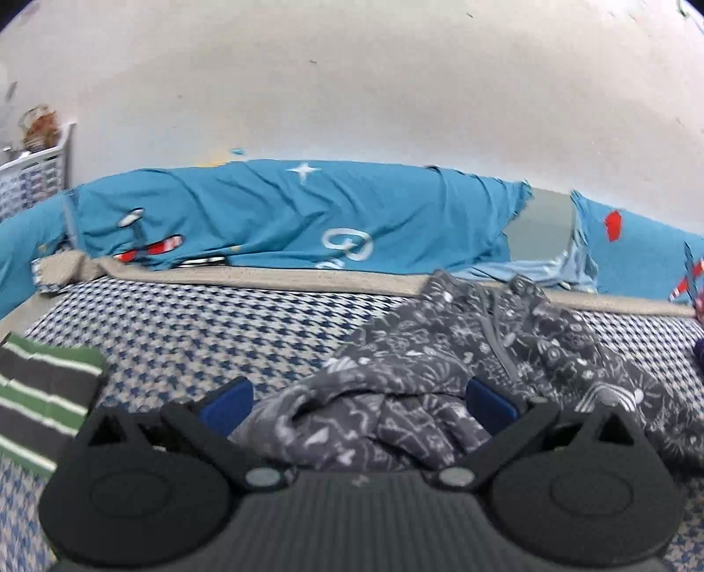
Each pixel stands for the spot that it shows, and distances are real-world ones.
I'm wondering how far the point at (591, 90) is from the point at (229, 401). Answer in a sentence.
A straight line from the point at (229, 401) to the point at (591, 90) would be 718 mm long.
I'd like to know the distance between the point at (584, 191) and the point at (104, 268). Answer in a sentence.
Measured in 3D, the distance from the point at (584, 191) to the point at (104, 268) is 920 mm.
I need to know: is the point at (591, 90) nearer the camera than the point at (229, 401) is?
no
please estimate depth for the point at (584, 191)
Answer in a sentence.
The camera is separated from the point at (584, 191) by 501 mm.
need distance the point at (536, 161) to the point at (390, 88)
Answer in a sentence.
Taking depth into account, the point at (536, 161) and the point at (390, 88) are 285 mm apart.
In this picture, how far from the camera is the point at (170, 258)? Answer in a sentence.
From where the picture was taken, the point at (170, 258) is about 479 mm away.
